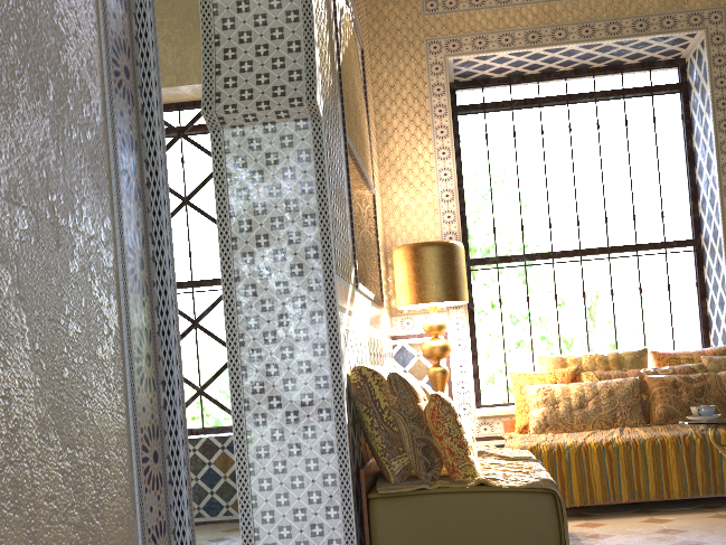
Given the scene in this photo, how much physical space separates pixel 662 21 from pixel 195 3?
521cm

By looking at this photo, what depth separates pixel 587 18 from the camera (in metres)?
11.1

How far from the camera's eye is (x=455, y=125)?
1210cm

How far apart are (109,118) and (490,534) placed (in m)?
4.53

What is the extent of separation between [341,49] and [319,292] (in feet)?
8.76

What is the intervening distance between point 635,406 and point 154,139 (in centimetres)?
819

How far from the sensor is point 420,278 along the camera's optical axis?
32.4 feet

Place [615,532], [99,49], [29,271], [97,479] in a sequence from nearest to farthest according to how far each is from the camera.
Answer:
1. [29,271]
2. [97,479]
3. [99,49]
4. [615,532]

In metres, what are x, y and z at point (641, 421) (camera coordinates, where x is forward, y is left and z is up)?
(9.88, -2.82, -1.50)

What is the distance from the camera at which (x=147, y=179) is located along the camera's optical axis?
2587mm

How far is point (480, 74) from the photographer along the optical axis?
1194 centimetres

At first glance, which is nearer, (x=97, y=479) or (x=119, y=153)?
(x=97, y=479)

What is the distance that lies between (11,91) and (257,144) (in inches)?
172

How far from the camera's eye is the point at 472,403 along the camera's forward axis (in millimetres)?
10807

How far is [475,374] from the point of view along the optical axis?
464 inches

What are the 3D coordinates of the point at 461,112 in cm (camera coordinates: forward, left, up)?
(1214, -119, 192)

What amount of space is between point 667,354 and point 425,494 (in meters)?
5.18

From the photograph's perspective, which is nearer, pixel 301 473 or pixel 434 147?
pixel 301 473

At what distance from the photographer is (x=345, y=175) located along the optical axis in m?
7.47

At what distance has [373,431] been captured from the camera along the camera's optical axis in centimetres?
656

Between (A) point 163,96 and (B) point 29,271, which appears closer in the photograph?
(B) point 29,271

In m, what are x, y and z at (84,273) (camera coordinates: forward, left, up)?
(2.08, 0.58, 0.00)

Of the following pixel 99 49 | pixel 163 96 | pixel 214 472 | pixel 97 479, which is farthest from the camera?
pixel 163 96
